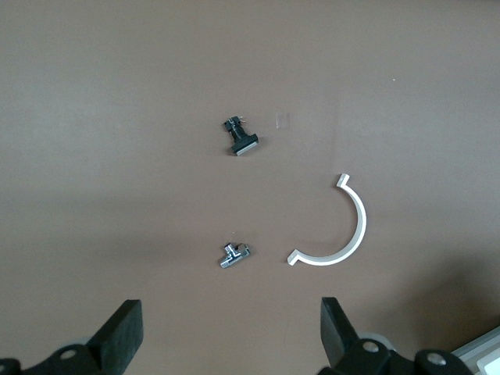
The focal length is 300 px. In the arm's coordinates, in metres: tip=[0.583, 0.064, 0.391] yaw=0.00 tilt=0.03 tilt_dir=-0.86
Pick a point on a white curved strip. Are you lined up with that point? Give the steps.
White curved strip: pixel (298, 255)
Spot straight below the gripper: (242, 200)
Offset right in the image ~ 0.100 m
Offset up in the image ~ -0.103 m
Image right, in the arm's axes = (cos(yaw), sin(yaw)) = (cos(0.00), sin(0.00)) = (1.000, 0.000)
Image up, in the arm's axes = (-sin(yaw), cos(yaw)) = (0.000, 1.000)
Move = offset right * image right + offset up * image up = 0.100 * (1.000, 0.000) + (-0.103) * (0.000, 1.000) = (0.100, -0.103) m
Target = tip + move = (0.583, 0.064) + (0.100, -0.103) = (0.683, -0.039) m
Length of the move = sqrt(0.100**2 + (-0.103)**2) = 0.144 m
Lined up (within 0.02 m)? 0.144 >= 0.02, so no
